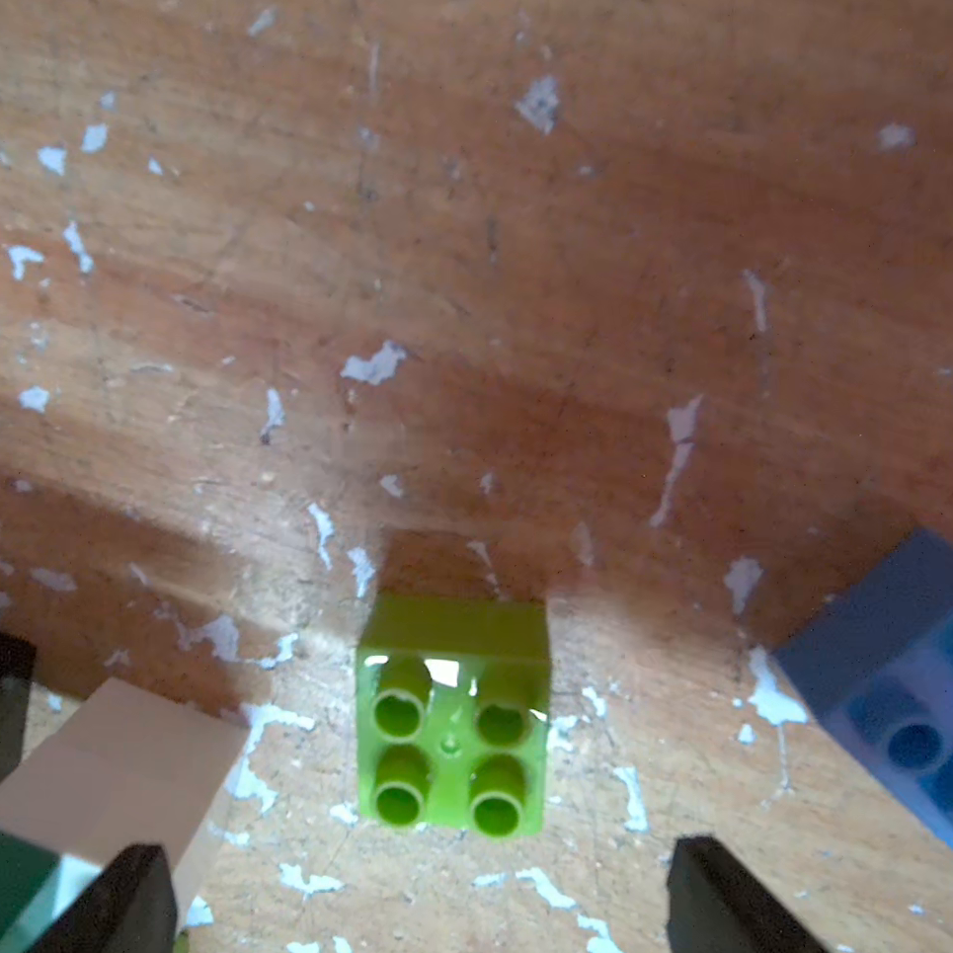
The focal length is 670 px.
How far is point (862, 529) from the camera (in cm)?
11.2
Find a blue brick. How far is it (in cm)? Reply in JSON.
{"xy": [936, 672], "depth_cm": 9.8}
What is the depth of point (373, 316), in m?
0.112
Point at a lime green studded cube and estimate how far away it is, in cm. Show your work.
Position in the image: (449, 659)
Edge pixels: (357, 711), (547, 722)
Size in the image = √((547 − 357)² + (722 − 711)²) = 190 px
True size ≈ 3.1 cm
Distance = focal length × true size / size in the image = 670 × 3.1 / 190 = 10.9 cm
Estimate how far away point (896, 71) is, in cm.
9.4
